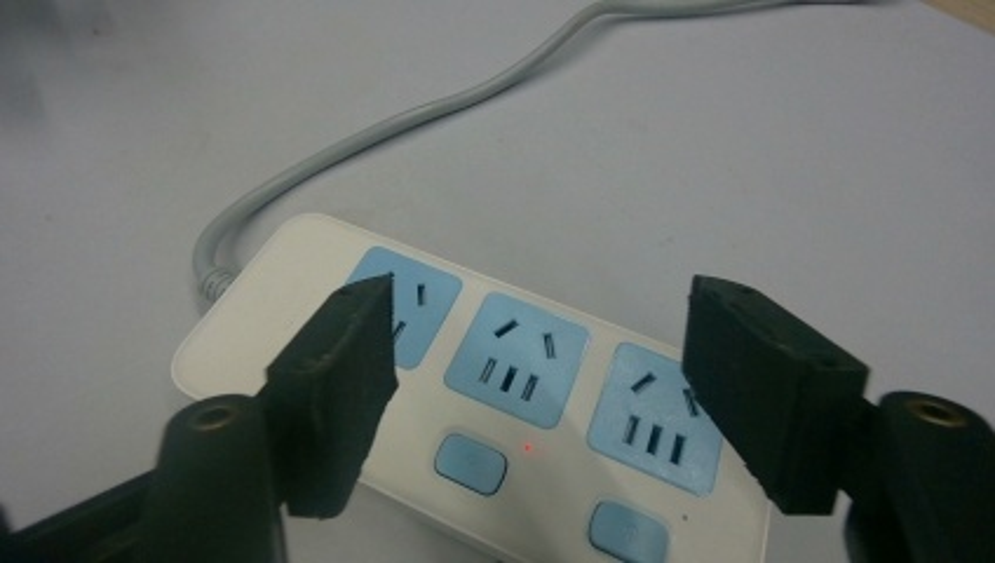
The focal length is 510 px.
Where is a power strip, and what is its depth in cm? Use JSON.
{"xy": [550, 446], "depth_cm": 13.4}
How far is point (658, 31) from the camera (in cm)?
28.7
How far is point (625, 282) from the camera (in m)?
0.197
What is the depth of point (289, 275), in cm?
16.1
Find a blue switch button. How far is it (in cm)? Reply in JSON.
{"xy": [470, 463], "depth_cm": 13.1}
